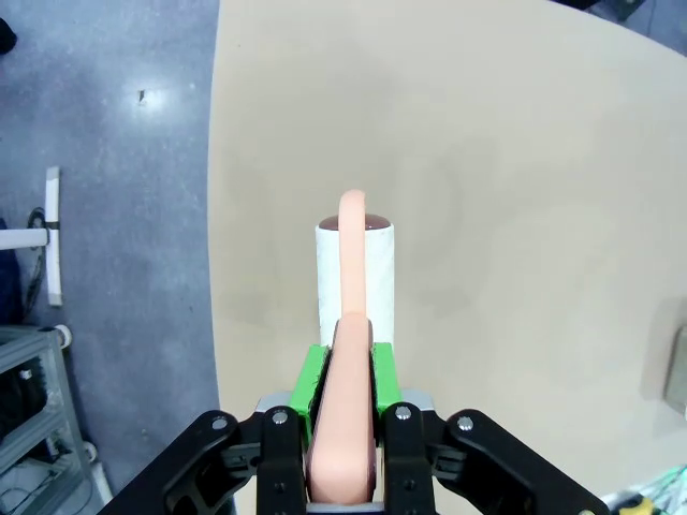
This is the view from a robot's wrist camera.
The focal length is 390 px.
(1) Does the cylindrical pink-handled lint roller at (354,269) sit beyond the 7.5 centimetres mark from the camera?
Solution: yes
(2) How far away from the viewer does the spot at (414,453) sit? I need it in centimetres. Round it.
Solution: The depth is 9 centimetres.
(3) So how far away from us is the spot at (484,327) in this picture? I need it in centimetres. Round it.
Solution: Approximately 33 centimetres.
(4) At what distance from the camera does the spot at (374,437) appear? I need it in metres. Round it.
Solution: 0.11 metres from the camera.
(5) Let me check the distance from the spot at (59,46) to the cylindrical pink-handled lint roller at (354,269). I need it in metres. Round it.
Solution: I'd say 1.67 metres.
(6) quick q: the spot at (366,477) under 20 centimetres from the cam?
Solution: yes
